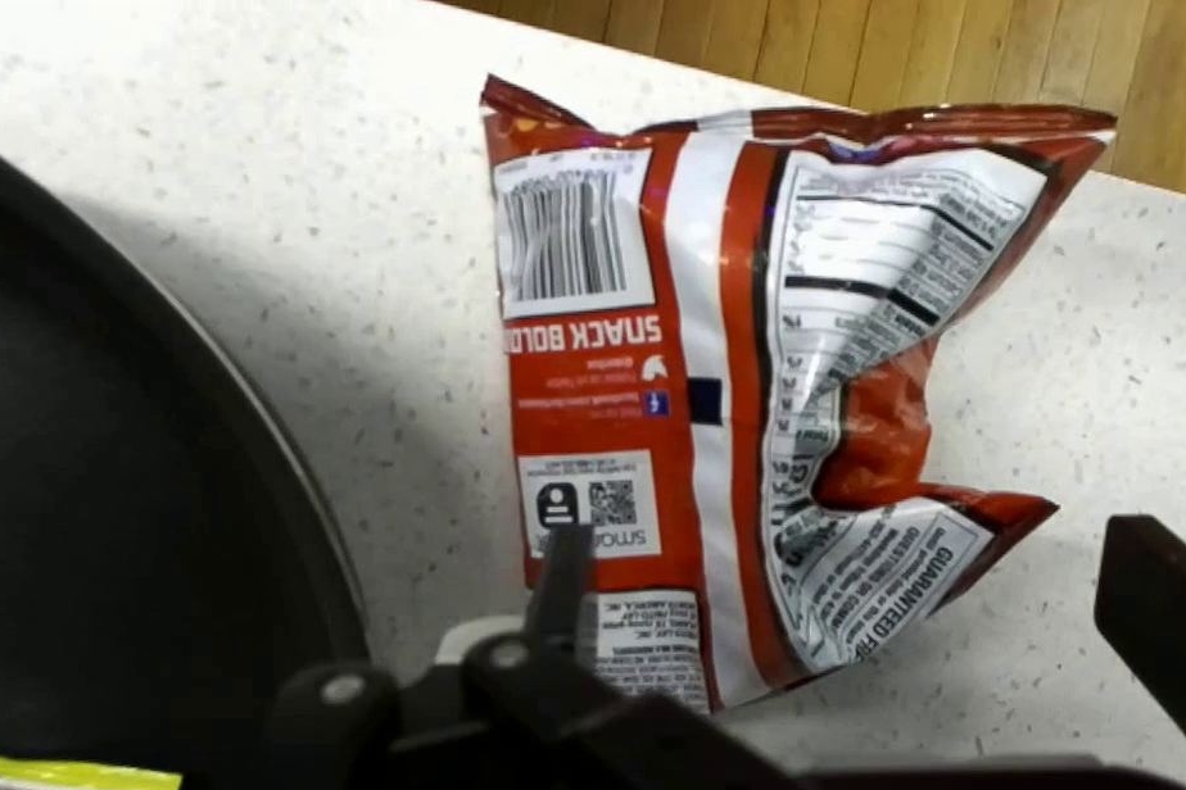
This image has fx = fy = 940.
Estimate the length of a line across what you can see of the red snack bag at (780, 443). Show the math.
Actual size ~ 12.2 cm
Edges: (768, 691), (797, 108)
Size in pixels = sqrt((797 - 768)**2 + (691 - 108)**2) = 584 px
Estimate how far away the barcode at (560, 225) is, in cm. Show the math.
Actual size ~ 2.6 cm
Edges: (555, 174), (567, 296)
Size in pixels = sqrt((567 - 555)**2 + (296 - 174)**2) = 123 px
Distance = focal length * actual size / size in pixels = 940 * 2.6 / 123 = 19.9 cm
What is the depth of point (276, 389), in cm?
21.9
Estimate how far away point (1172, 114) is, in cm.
120.3
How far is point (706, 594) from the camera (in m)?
0.199
